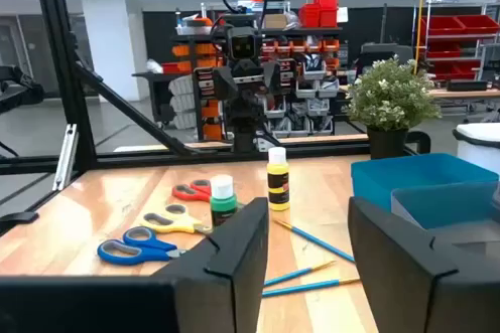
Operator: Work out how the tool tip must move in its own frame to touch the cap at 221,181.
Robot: left by 7.7 cm; down by 11.2 cm; forward by 26.0 cm
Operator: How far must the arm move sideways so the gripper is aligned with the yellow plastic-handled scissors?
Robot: left by 16.6 cm
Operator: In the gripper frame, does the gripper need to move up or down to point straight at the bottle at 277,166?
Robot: down
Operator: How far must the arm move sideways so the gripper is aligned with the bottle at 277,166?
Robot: left by 0.9 cm
